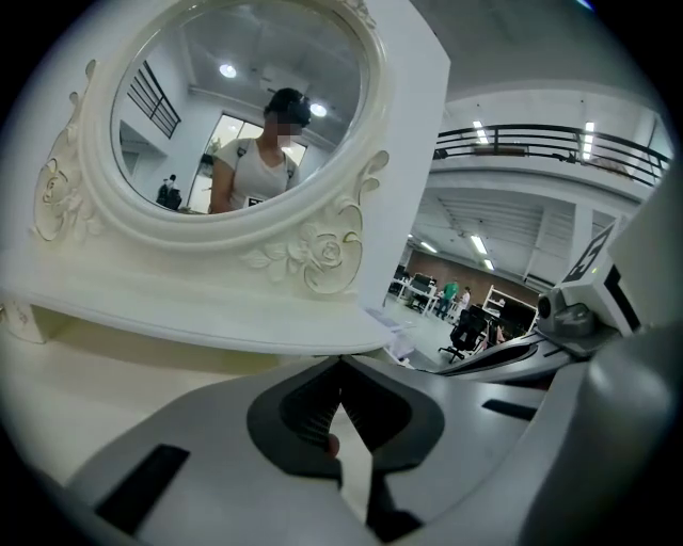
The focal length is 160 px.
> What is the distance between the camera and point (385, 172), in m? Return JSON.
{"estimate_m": 0.316}
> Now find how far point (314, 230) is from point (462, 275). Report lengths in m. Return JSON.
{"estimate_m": 5.214}
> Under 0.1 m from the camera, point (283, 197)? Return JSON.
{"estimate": false}
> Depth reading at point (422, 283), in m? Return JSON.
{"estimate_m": 4.049}
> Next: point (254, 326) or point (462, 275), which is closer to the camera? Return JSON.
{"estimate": "point (254, 326)"}
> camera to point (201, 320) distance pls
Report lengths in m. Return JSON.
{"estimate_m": 0.138}
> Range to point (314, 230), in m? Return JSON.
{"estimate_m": 0.261}
